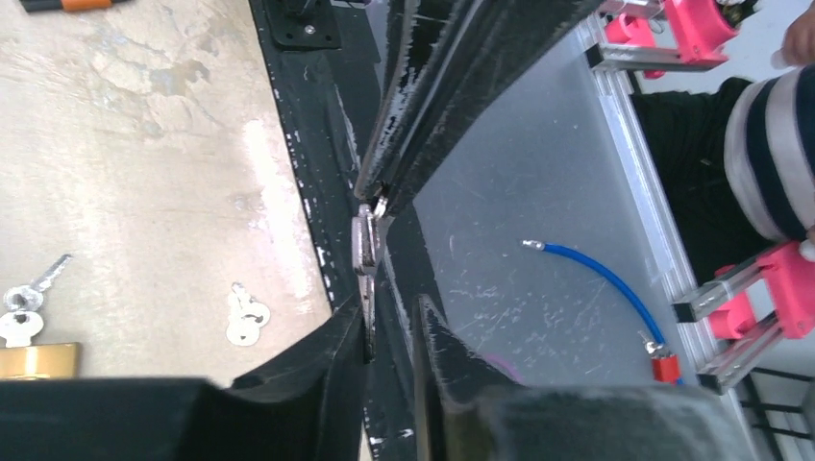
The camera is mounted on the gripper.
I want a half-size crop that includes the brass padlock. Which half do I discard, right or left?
Right
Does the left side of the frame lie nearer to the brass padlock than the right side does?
Yes
